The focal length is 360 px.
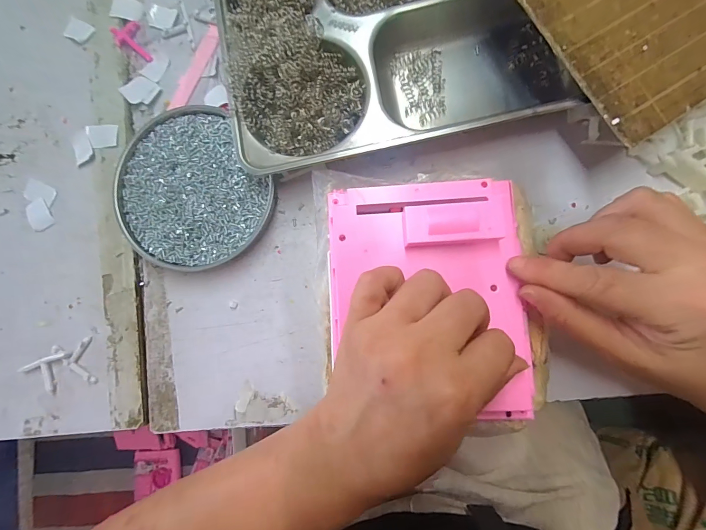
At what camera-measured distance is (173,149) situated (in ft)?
0.971

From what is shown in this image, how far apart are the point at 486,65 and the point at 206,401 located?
0.368 metres

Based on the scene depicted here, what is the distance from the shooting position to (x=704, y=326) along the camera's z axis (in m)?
0.168

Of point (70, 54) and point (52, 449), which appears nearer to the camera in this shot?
point (70, 54)

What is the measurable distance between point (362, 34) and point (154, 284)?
0.271 m

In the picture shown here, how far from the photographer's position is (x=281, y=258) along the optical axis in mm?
306

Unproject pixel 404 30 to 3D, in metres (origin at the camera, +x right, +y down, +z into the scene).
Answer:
(0.043, -0.196, 0.297)

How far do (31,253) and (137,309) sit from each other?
112 mm

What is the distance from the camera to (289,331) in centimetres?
30.2

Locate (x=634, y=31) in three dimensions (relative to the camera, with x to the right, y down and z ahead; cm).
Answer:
(19.4, -16.1, 25.2)

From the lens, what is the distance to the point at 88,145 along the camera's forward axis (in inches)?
12.35

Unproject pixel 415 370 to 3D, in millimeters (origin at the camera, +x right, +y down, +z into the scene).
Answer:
(28, 48, 167)

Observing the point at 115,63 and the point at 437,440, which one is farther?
the point at 115,63

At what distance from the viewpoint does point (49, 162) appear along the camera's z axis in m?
0.319

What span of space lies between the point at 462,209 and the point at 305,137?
129 millimetres

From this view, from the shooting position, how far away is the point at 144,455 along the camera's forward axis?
3.090ft

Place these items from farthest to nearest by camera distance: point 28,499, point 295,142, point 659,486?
point 28,499 → point 659,486 → point 295,142

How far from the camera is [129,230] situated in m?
0.293

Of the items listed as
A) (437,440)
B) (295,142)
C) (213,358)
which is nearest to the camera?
(437,440)

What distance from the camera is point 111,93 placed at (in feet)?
1.039

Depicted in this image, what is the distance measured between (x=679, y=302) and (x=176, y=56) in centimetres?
40.7

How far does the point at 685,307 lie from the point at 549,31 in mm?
196

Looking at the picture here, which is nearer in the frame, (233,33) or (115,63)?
(233,33)
